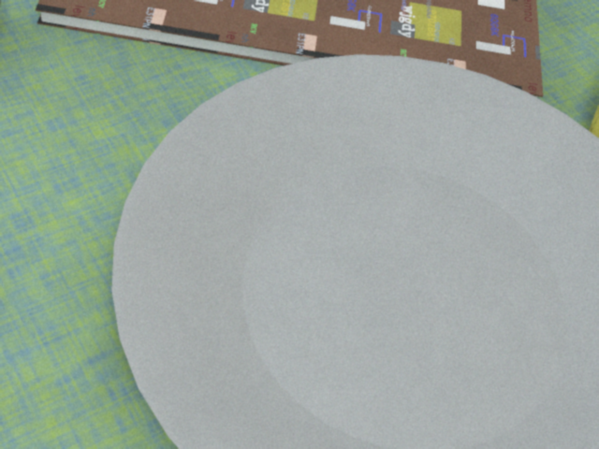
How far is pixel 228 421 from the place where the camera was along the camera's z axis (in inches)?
12.47

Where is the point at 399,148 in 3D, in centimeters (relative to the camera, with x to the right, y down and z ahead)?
(4.5, -3.5, 41.2)

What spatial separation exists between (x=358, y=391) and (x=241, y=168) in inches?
4.30

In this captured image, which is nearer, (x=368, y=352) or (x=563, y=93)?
(x=368, y=352)

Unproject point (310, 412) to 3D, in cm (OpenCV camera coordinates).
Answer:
(0.4, 6.9, 33.5)

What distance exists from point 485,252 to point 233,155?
11.5cm

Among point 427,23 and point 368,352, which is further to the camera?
point 427,23

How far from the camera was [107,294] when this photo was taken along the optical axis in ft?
1.173

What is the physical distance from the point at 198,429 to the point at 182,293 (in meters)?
0.060

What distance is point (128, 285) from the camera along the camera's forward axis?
33.4 centimetres

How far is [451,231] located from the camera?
15.42 inches

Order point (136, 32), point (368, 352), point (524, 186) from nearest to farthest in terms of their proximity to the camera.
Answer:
point (368, 352) < point (524, 186) < point (136, 32)

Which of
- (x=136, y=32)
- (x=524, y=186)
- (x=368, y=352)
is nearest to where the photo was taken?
(x=368, y=352)

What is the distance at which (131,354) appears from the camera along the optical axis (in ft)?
1.039

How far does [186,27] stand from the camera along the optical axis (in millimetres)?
437

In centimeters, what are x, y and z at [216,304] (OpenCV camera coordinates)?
(-3.2, 3.1, 35.2)

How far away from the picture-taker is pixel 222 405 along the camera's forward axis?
12.64 inches

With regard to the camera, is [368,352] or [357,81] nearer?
[368,352]

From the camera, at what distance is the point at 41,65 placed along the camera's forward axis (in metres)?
0.424

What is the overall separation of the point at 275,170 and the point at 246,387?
10.4 centimetres

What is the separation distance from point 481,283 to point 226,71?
160 mm

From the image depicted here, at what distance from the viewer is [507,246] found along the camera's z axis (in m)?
0.391

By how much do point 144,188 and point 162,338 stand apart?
0.213ft
